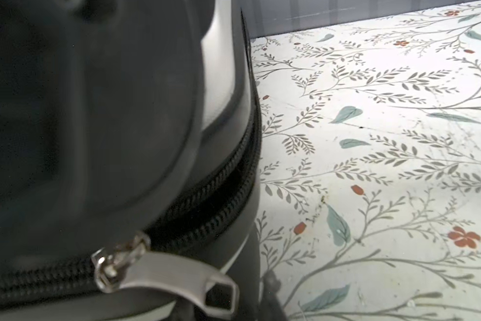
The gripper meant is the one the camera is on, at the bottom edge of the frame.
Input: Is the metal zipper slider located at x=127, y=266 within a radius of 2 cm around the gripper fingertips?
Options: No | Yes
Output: No
